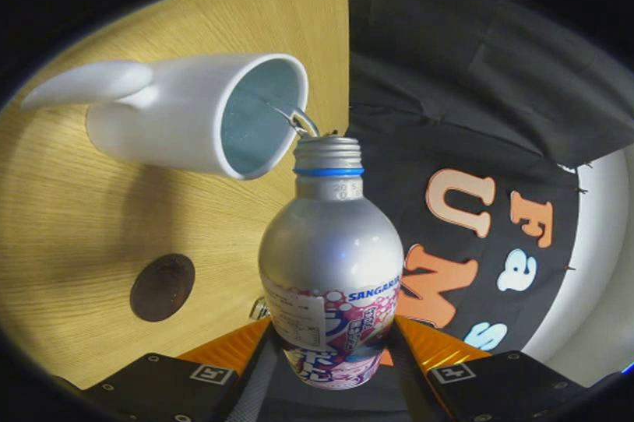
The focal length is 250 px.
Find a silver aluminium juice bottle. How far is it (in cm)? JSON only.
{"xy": [331, 265], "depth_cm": 9.2}
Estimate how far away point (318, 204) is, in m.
0.10
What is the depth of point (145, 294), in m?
0.20
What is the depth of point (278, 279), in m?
0.10
